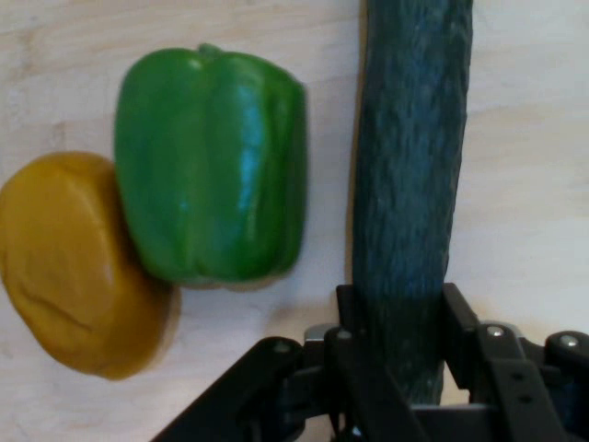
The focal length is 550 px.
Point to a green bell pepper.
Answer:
(214, 166)

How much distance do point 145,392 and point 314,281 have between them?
0.09 meters

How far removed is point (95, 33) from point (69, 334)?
0.453 ft

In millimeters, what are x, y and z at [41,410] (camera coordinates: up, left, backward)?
(-84, 112, -249)

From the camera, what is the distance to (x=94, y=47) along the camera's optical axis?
0.820 feet

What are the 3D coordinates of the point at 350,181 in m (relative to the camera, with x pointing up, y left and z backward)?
(0.016, -0.023, -0.232)

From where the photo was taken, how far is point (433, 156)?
0.17 meters

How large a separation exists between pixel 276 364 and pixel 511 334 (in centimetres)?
5.7

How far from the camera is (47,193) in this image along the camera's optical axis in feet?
0.60

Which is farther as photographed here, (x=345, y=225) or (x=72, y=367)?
(x=345, y=225)

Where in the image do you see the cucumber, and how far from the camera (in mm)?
(409, 203), 169 mm

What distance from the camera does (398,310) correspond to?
168 millimetres

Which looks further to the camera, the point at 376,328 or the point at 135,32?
the point at 135,32

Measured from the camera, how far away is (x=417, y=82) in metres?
0.17

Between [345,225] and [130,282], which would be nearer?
[130,282]

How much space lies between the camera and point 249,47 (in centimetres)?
24.0

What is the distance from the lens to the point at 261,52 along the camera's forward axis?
239 millimetres

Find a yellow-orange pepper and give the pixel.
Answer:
(73, 268)

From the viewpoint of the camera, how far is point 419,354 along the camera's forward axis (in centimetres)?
16.8

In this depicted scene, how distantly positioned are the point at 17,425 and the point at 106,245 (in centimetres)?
12.6
